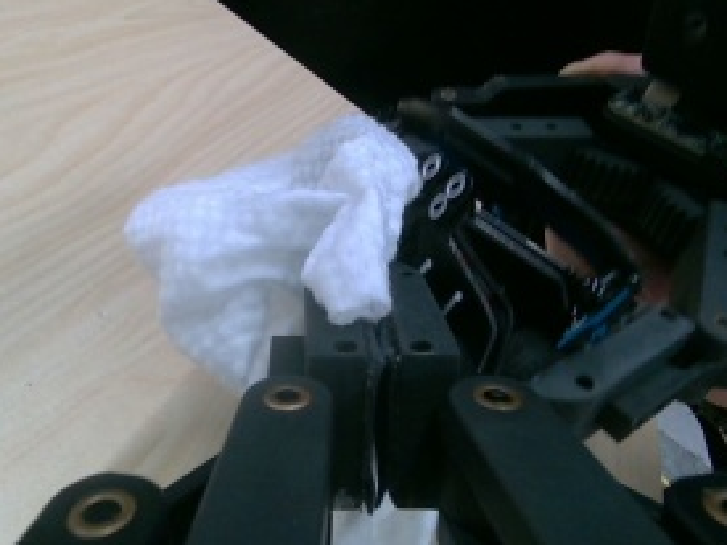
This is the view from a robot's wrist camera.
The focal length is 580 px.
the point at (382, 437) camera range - 84 millimetres
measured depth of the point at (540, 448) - 64 millimetres
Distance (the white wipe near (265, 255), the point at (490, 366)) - 50 millimetres
